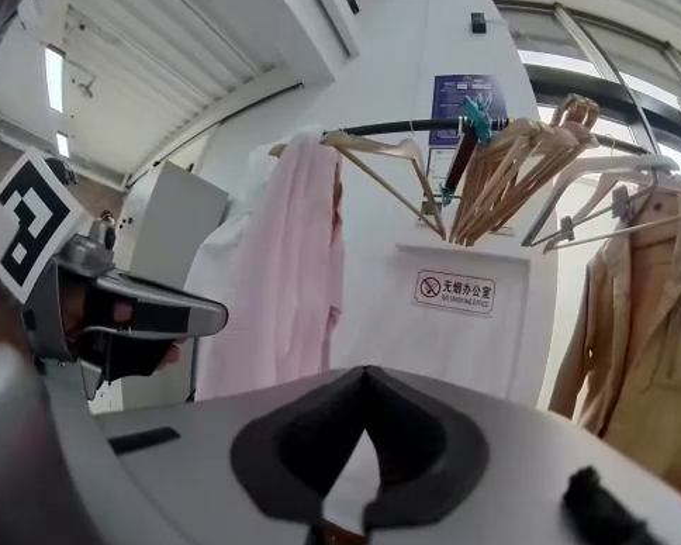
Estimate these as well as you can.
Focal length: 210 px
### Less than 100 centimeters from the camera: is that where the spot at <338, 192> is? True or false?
True.

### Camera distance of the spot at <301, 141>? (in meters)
0.247 meters.

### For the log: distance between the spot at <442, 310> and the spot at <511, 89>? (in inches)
37.8 inches.

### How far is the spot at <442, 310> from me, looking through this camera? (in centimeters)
61.1 centimeters.

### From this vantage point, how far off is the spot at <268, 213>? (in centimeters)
23.0 centimeters.

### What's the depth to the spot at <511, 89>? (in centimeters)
53.9 centimeters.

